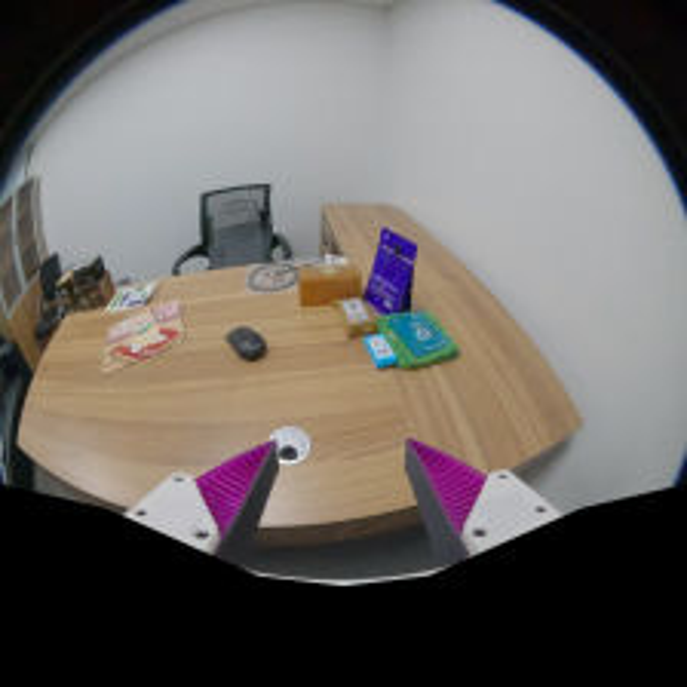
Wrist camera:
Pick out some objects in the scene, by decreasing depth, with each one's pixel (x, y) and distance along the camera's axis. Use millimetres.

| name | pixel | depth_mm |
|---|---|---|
| black office chair | [234, 222] | 1211 |
| colorful card | [136, 295] | 676 |
| small brown box | [323, 283] | 630 |
| purple pouch | [387, 286] | 624 |
| small brown box | [354, 314] | 600 |
| green packet | [391, 326] | 585 |
| colorful card | [157, 329] | 567 |
| small blue box | [378, 348] | 544 |
| black computer mouse | [246, 341] | 517 |

